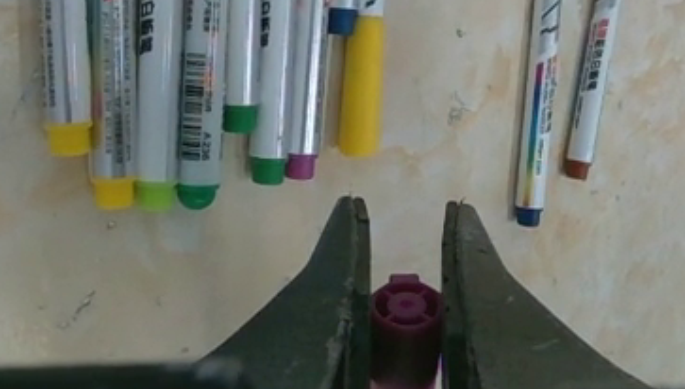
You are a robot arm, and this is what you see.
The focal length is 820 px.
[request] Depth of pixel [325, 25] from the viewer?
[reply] About 0.227m.
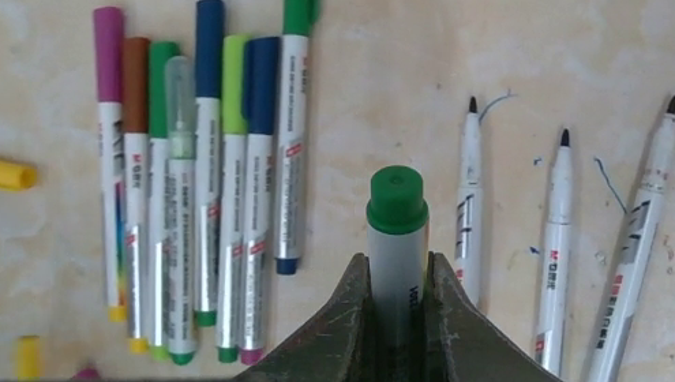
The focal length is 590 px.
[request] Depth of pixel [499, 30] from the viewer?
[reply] About 0.226m.
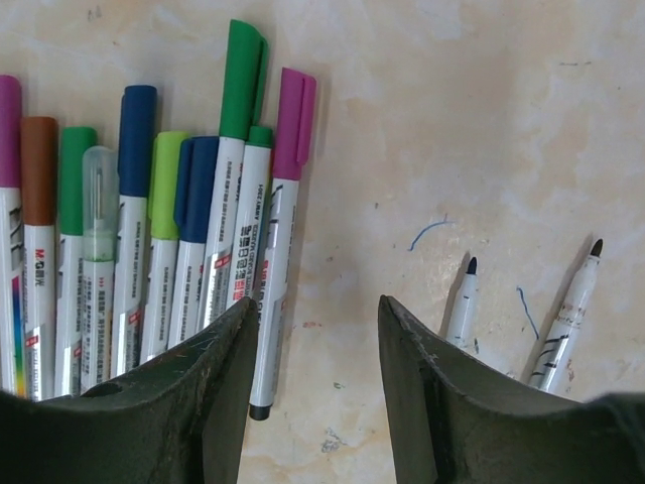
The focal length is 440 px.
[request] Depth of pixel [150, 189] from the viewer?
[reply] About 0.172m.
